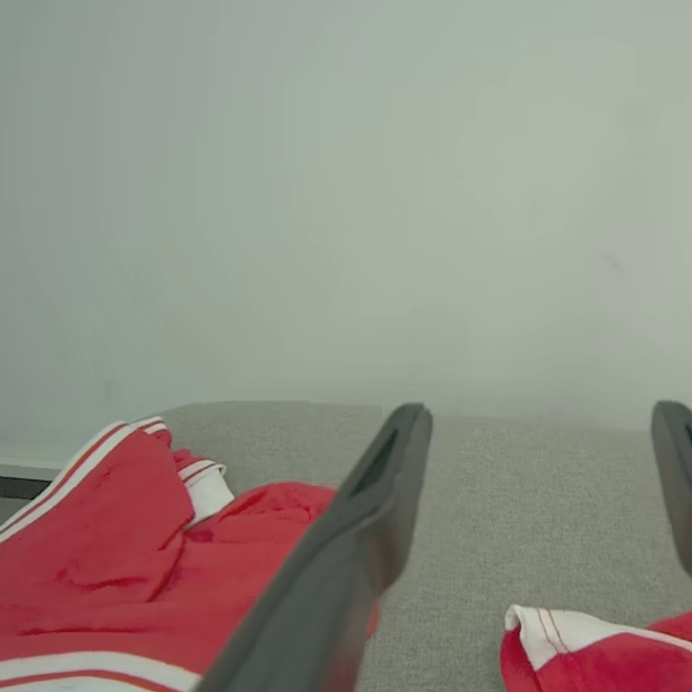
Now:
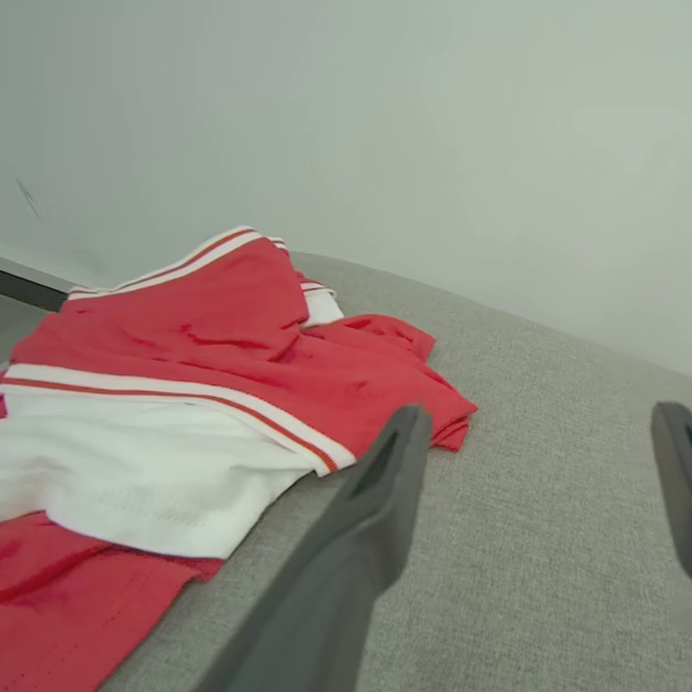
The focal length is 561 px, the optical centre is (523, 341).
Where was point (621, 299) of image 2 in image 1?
[543, 349]
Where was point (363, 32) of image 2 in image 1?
[216, 154]
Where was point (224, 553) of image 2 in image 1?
out of view
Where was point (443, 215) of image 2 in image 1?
[346, 311]
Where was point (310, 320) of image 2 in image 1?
[196, 517]
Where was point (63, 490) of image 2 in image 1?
out of view
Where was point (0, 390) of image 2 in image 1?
out of view
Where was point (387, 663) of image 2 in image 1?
out of view
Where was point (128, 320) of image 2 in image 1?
out of view
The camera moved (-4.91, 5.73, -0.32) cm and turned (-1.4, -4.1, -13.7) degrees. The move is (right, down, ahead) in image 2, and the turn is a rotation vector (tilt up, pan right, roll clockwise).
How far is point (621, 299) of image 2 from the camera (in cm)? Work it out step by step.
Same point in image 1: (543, 349)
Lens distortion: small
Without the rotation = (543, 349) rotated by (1.4, 4.1, 13.7) degrees = (582, 345)
Parallax in y = 345 - 299 = 46 px
Pixels from centre = 345 - 341 = 4 px
Depth = (focal length * move down - pixels from centre * move ahead) / parallax = (561 * 5.73 - 4 * (-0.32)) / 46 = (3214.53 - (-1.28)) / 46 = 3215.81 / 46 = 69.9 cm
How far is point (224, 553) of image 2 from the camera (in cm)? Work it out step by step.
Same point in image 1: out of view, so can't triangulate
Depth by eye ≈ 18.3 cm
